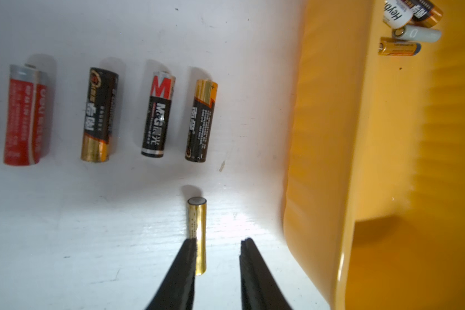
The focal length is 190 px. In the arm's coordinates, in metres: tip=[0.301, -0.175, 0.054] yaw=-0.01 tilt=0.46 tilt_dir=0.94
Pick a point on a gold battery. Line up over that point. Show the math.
Gold battery: pixel (197, 231)
Going straight down, the gripper lands at: (207, 217)
Error right in the picture ≈ -0.007 m
Error up in the picture ≈ -0.008 m
Picture right, in the arm's axes = (cos(yaw), sin(yaw)) = (cos(-0.01), sin(-0.01)) = (1.000, -0.010)
Picture up, in the arm's axes = (-sin(yaw), cos(yaw)) = (0.010, 1.000)
Move = error right × picture right + error up × picture up = -0.007 × (1.000, -0.010) + (-0.008) × (0.010, 1.000) = (-0.007, -0.008) m
Target = tip + move = (0.301, -0.175) + (-0.007, -0.008) = (0.294, -0.183) m
Length of the move = √((-0.007)² + (-0.008)²) = 0.011 m
Lined up to begin with (within 0.02 m)? 0.011 < 0.02, so yes
